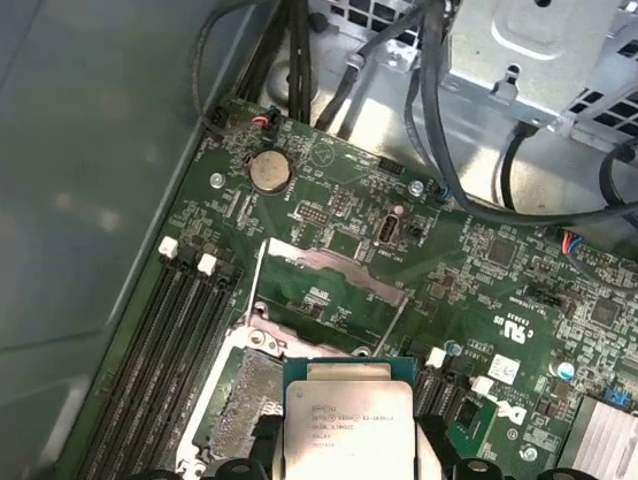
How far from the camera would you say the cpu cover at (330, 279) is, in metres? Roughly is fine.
Around 0.23 metres.

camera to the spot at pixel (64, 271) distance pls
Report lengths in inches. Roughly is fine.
That's 7 inches.

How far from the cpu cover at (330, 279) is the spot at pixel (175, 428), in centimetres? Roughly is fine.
My estimate is 11 centimetres.

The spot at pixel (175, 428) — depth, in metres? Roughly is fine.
0.22 metres.

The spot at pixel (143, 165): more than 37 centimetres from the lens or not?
no

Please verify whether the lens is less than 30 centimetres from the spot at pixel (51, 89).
yes

